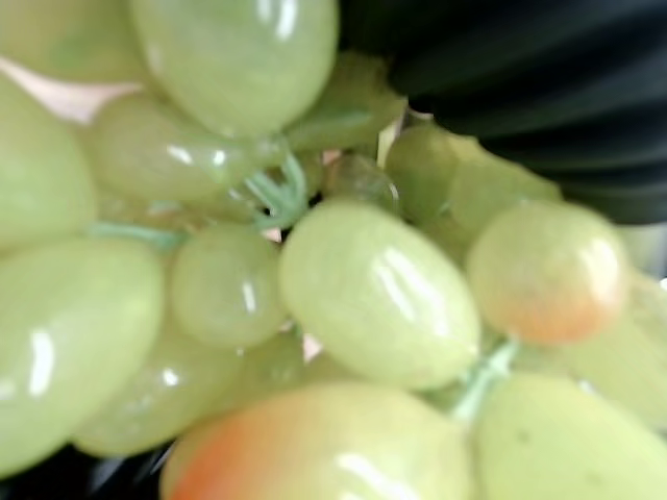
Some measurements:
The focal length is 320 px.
Query: Camera-to-spot at pixel (110, 206) range?
Result: ~7.4 centimeters
Query: Work out how far the spot at pixel (110, 206) is from the spot at pixel (314, 325).
Result: ~5.3 centimeters
Query: What's the distance from my viewpoint to the spot at pixel (306, 80)?
Result: ~6.3 centimeters
Query: I'd like the distance from the camera to the spot at pixel (158, 206).
Result: ~8.1 centimeters
Query: What's the distance to the spot at pixel (314, 325) from the camera position?
Result: ~6.9 centimeters
